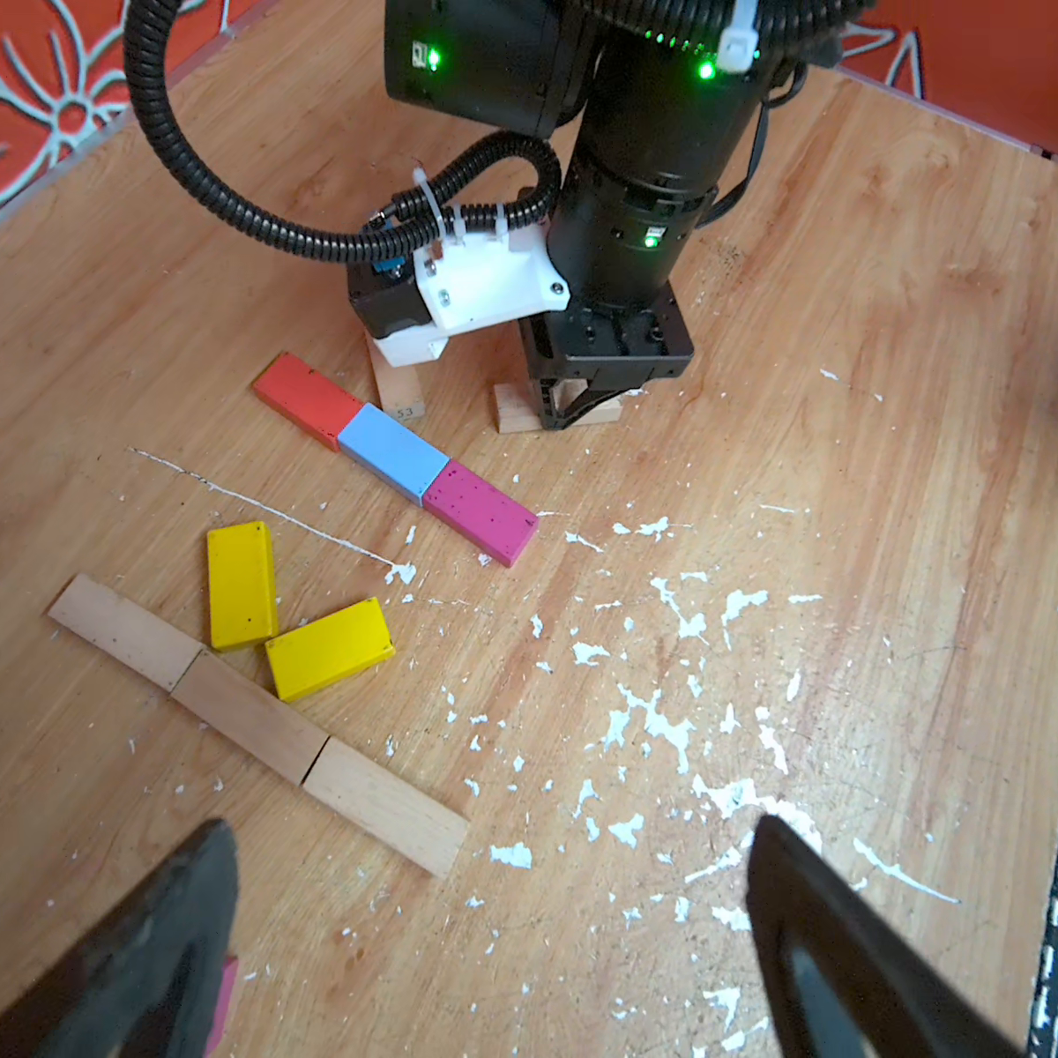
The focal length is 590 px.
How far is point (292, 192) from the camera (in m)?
0.424
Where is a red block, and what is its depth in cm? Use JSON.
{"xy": [310, 398], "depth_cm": 34.6}
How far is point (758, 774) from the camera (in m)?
0.294
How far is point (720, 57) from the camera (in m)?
0.188
